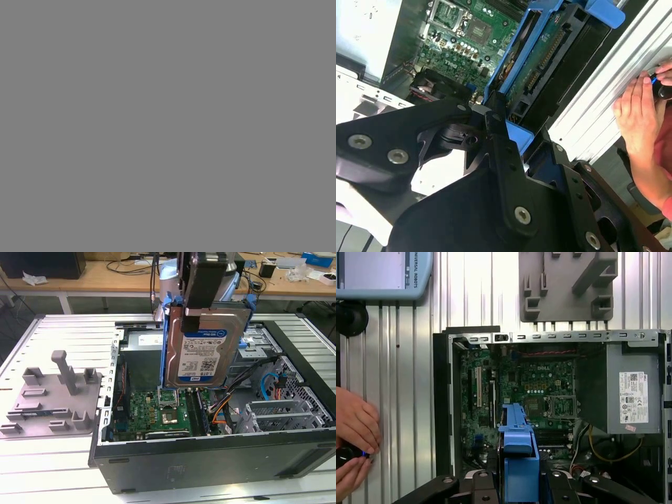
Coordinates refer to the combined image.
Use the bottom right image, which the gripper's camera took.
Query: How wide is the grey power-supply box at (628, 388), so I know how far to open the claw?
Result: around 14.9 centimeters
